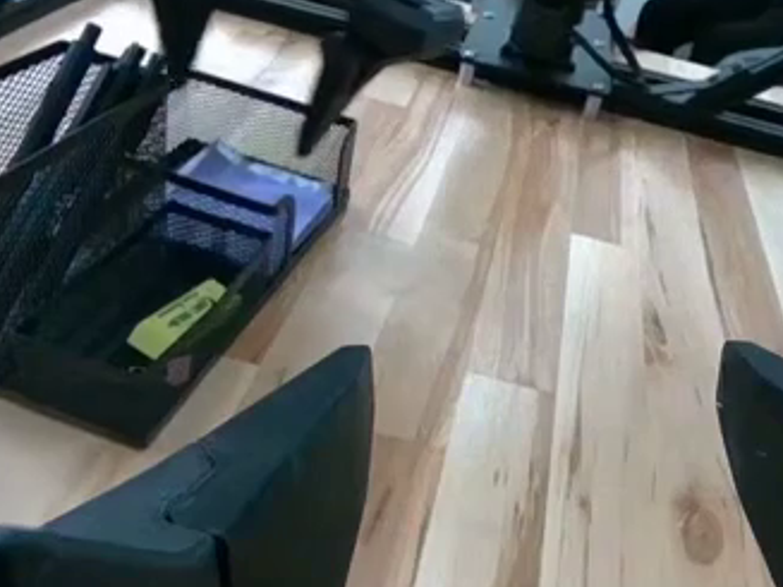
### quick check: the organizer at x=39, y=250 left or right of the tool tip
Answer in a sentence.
Relative to the end effector, the organizer at x=39, y=250 falls on the left.

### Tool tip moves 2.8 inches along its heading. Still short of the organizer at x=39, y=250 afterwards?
Yep.

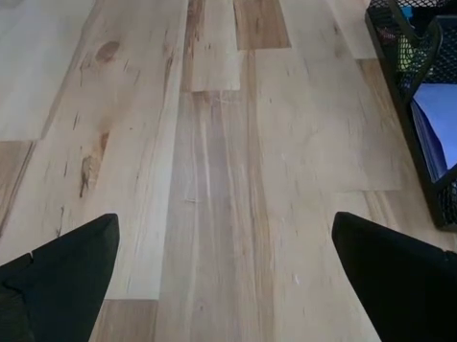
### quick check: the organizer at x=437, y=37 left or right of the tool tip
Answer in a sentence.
Relative to the end effector, the organizer at x=437, y=37 falls on the right.

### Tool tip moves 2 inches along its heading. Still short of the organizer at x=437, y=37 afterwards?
Yep.

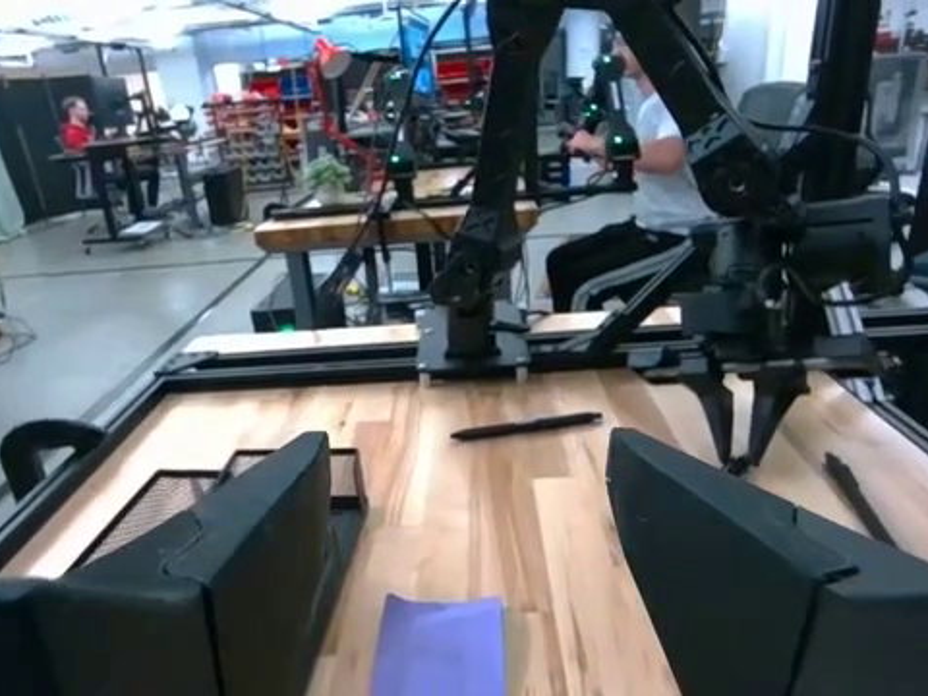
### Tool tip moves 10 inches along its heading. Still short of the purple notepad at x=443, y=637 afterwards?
Nope.

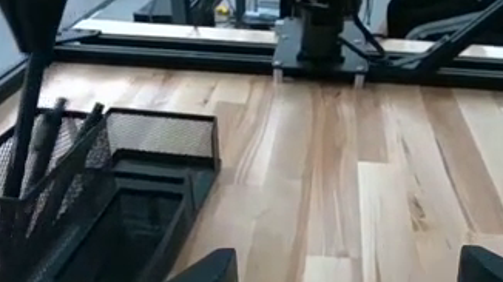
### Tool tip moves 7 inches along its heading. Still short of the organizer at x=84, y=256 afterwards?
Yep.

